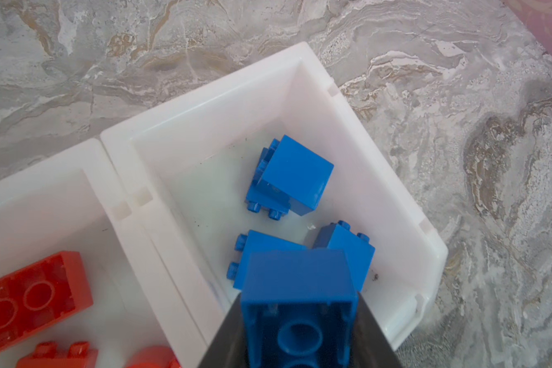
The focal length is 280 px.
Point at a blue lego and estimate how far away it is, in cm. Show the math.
Location: (300, 297)
Edge pixels: (244, 323), (353, 323)
Apparent size = 353 - 244 = 109 px
Physical size ≈ 3.0 cm
Depth = focal length × physical size / apparent size = 280 × 3.0 / 109 = 7.7 cm
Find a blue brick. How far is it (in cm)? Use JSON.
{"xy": [335, 237], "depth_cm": 18.5}
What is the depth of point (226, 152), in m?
0.215
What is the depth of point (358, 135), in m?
0.164
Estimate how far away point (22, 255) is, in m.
0.156
